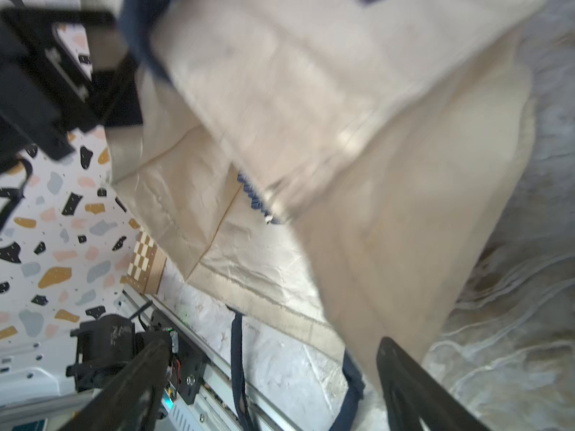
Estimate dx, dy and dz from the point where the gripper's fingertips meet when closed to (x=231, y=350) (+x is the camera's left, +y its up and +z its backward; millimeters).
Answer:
(69, -117, -223)

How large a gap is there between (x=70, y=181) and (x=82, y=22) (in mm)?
518

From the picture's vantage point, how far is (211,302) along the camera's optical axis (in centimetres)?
40.4

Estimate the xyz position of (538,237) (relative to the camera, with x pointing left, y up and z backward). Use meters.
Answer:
(-0.190, -0.015, -0.196)

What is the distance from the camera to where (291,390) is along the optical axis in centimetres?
28.2

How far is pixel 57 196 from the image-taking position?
0.515 meters

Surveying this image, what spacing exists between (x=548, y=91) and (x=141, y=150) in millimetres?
361

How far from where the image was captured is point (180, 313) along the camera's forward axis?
0.450 meters

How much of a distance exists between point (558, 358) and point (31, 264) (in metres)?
0.809

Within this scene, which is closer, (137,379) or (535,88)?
(137,379)

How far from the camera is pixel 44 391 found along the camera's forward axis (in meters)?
0.278

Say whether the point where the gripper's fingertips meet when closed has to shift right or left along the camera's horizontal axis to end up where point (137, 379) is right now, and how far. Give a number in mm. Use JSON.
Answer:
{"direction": "left", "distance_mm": 41}

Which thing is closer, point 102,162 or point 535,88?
point 535,88

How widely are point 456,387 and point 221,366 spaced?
290 millimetres

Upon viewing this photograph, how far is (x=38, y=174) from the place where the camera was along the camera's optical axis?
1.605 feet

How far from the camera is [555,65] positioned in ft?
0.717

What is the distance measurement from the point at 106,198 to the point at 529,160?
0.759 meters

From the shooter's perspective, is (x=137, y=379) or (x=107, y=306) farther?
(x=107, y=306)

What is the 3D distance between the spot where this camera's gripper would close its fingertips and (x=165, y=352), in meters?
0.042

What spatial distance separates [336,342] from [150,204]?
0.238 metres

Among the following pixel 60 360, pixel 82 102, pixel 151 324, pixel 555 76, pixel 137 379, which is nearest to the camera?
pixel 137 379

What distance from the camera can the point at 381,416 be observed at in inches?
8.83

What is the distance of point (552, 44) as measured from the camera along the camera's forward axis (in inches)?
8.78

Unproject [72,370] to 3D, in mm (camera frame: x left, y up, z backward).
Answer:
(273, -182, -289)

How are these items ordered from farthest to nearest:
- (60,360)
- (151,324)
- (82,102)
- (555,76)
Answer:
1. (151,324)
2. (60,360)
3. (555,76)
4. (82,102)

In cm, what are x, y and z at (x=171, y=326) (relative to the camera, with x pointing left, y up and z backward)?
(22.0, -19.5, -44.3)

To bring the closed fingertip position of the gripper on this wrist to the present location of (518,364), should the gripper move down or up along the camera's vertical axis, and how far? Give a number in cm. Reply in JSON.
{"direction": "down", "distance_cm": 5.0}
